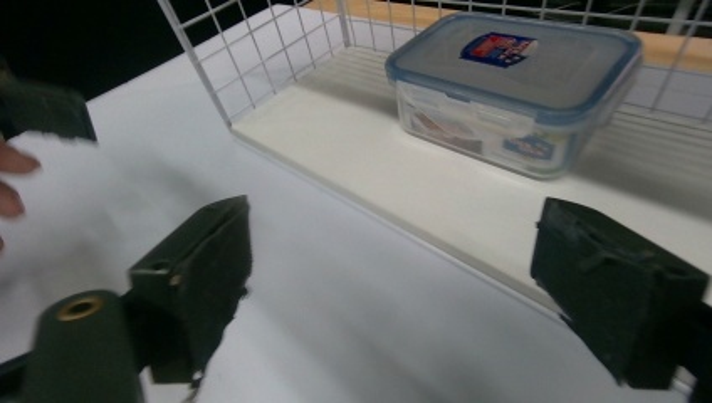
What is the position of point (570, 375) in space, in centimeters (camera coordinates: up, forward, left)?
(-7.3, 15.1, -9.0)

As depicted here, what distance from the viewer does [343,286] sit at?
0.201 metres

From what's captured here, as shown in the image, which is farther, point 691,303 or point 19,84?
point 19,84

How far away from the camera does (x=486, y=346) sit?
0.165m

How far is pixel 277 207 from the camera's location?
0.831ft

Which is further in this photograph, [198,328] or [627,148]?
[627,148]

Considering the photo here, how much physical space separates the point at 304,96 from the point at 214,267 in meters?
0.274

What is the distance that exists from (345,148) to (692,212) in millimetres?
195

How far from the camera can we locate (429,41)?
0.780 feet

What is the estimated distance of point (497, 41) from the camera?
0.717 ft

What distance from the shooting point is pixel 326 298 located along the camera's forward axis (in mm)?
198

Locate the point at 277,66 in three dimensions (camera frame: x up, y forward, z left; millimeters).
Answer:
(149, 402, 85)

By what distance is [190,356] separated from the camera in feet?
0.197

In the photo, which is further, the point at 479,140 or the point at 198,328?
the point at 479,140

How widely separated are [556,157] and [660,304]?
14.4 cm

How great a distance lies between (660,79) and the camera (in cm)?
26.2

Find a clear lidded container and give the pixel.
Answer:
[514, 88]

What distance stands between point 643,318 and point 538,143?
0.459ft
